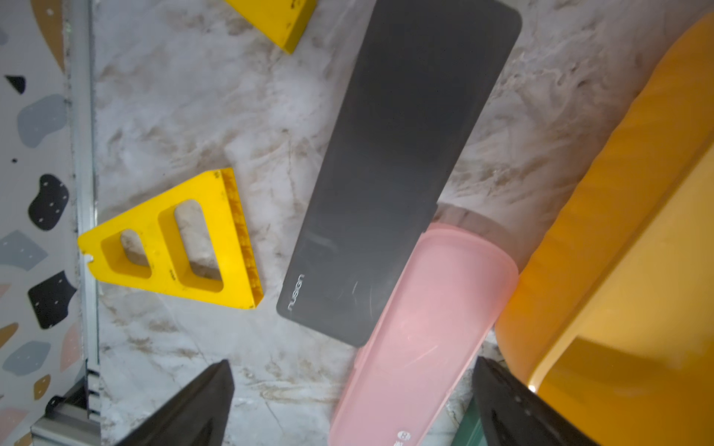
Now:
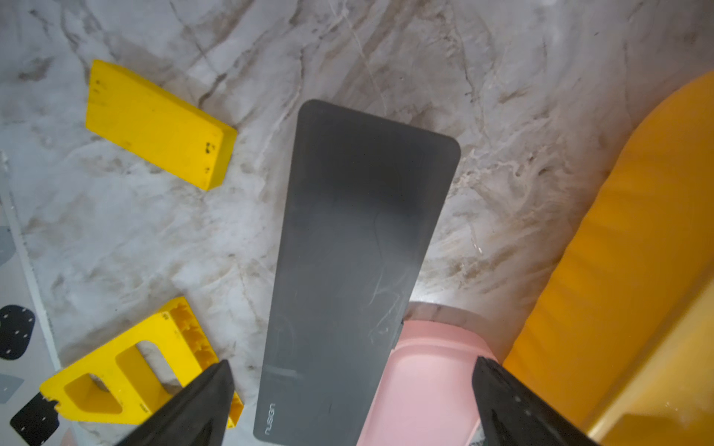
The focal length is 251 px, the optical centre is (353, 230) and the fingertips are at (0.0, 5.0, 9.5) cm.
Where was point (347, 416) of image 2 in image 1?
[369, 297]
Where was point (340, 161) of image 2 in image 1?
[413, 23]
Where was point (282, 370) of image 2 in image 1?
[317, 237]
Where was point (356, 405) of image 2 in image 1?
[379, 283]
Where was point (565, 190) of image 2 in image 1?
[598, 105]
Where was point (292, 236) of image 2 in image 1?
[355, 95]
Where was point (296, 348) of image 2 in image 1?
[336, 216]
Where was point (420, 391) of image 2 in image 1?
[439, 289]
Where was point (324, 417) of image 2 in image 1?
[347, 296]
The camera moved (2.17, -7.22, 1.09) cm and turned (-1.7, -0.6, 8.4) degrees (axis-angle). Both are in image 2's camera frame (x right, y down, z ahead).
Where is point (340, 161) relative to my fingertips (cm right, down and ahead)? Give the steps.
Same point in image 1: (413, 23)
Lens distortion: small
With the camera's turn undone = (413, 23) rotated by (1.7, 0.6, -8.4) degrees = (385, 3)
Parallax in y = 3 − 161 = -158 px
Pixels from centre = 3 − 230 = -227 px
Depth = (focal length × move down − pixels from centre × move ahead) ÷ parallax = (251 × (-7.22) − (-227) × 1.09) ÷ (-158) = (-1812.22 − (-247.43)) ÷ (-158) = -1564.79 ÷ (-158) = 9.9 cm
Right of the camera = (x − centre x) × depth ÷ focal length = (340 − 353) × 9.9 ÷ 251 = -0.5 cm
Down from the camera = (y − centre y) × depth ÷ focal length = (161 − 230) × 9.9 ÷ 251 = -2.7 cm
From the fingertips = (right, down, depth) − fingertips = (-0.5, -2.7, 9.9) − (0.0, 5.0, 9.5) = (-0.5, -7.7, 0.4) cm
Is that point where the fingertips would close? no
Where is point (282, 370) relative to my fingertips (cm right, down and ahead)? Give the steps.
Same point in image 1: (317, 237)
Lens distortion: small
With the camera's turn undone = (317, 237) rotated by (1.7, 0.6, -8.4) degrees = (321, 235)
Parallax in y = 235 − 370 = -135 px
Pixels from centre = 235 − 230 = 5 px
Depth = (focal length × move down − pixels from centre × move ahead) ÷ parallax = (251 × (-7.22) − 5 × 1.09) ÷ (-135) = (-1812.22 − 5.45) ÷ (-135) = -1817.67 ÷ (-135) = 13.5 cm
Right of the camera ≈ -3.8 cm
Down from the camera ≈ 7.0 cm
From the fingertips = (right, down, depth) − fingertips = (-3.8, 7.0, 13.5) − (0.0, 5.0, 9.5) = (-3.8, 2.0, 4.0) cm
Is that point where the fingertips would close? no
